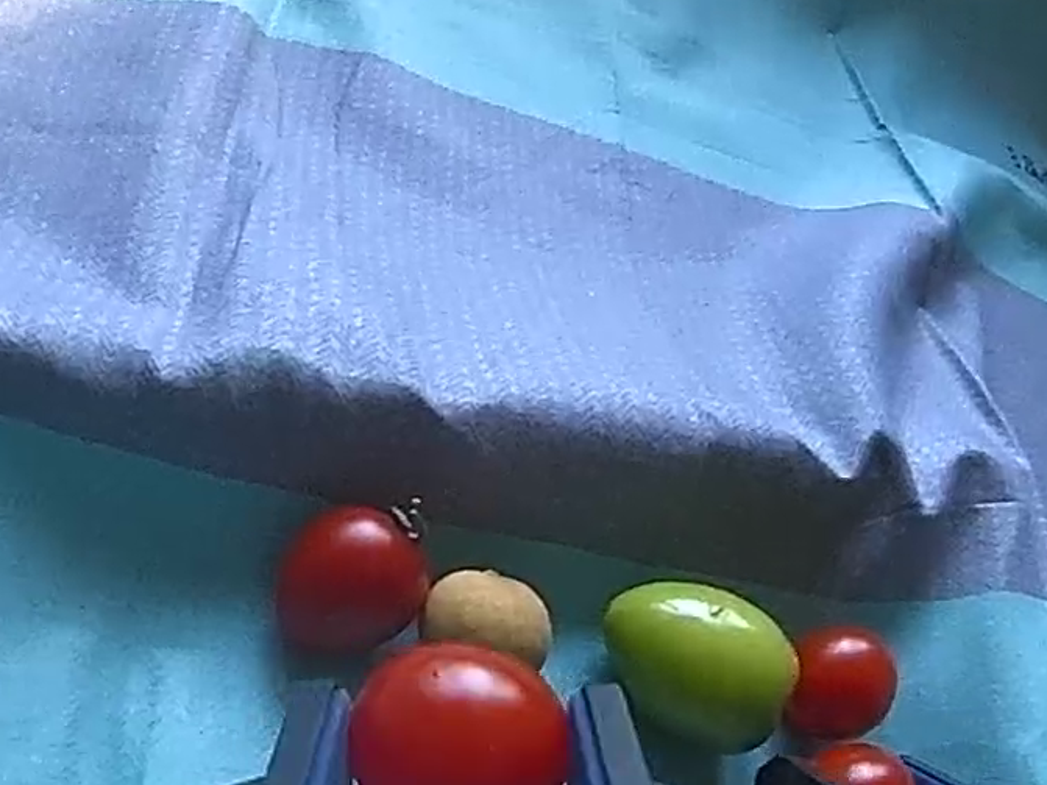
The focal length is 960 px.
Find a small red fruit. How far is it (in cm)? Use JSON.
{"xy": [869, 773], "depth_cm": 19.0}
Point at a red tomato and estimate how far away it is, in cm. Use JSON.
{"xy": [453, 737], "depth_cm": 11.1}
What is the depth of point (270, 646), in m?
0.187
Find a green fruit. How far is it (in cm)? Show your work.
Pixel: (704, 660)
Edges: (666, 727), (724, 590)
Size in the image = √((724 - 666)² + (727 - 590)²) = 149 px
Real size ≈ 3.1 cm
Depth = focal length · real size / size in the image = 960 · 3.1 / 149 = 20.0 cm
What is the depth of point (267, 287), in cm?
19.1
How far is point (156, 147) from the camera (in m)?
0.217
